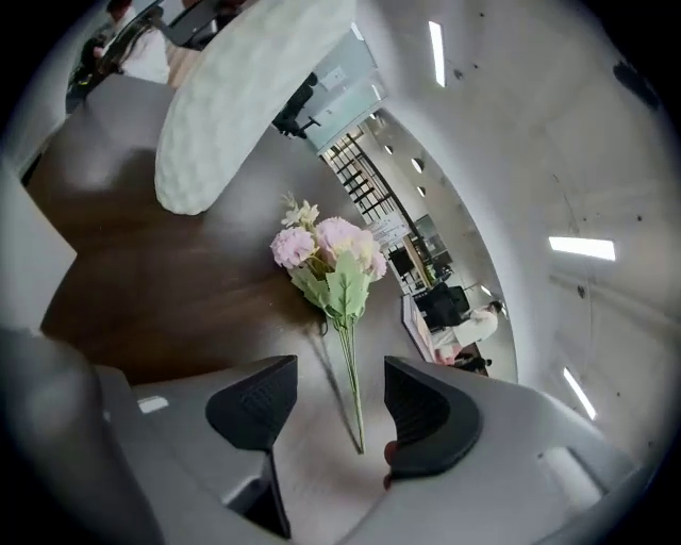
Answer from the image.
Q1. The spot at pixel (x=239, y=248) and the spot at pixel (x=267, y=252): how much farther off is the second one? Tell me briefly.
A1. Around 0.029 m, I think.

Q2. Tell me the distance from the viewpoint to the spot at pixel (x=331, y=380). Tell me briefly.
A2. 0.168 m, roughly.

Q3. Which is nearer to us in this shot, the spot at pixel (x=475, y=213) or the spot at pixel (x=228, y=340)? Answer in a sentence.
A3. The spot at pixel (x=228, y=340) is nearer the lens.

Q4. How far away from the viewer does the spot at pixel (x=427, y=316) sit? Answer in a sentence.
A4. The camera is 1.771 m from the spot at pixel (x=427, y=316).

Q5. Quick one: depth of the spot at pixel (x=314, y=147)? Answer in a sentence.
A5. I'd estimate 3.508 m.

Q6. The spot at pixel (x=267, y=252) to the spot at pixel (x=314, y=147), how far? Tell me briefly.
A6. About 4.732 m, straight-line.

